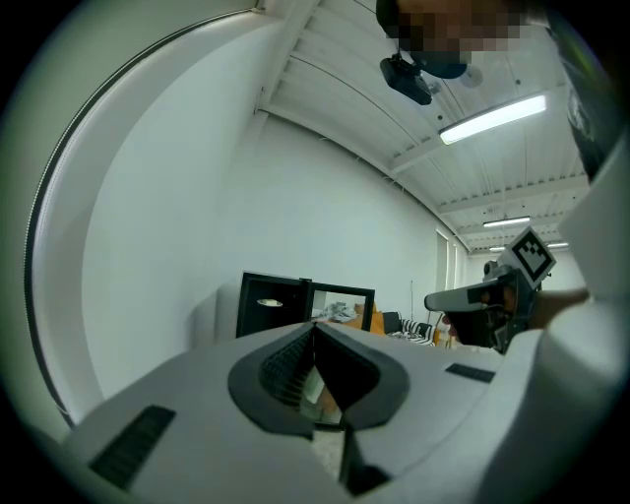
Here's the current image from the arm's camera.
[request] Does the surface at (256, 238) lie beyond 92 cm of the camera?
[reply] Yes.
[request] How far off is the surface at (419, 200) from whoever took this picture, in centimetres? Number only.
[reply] 234.7
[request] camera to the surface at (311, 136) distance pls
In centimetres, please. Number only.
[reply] 151.9
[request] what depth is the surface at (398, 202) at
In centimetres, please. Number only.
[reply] 214.2
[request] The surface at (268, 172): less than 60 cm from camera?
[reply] No.
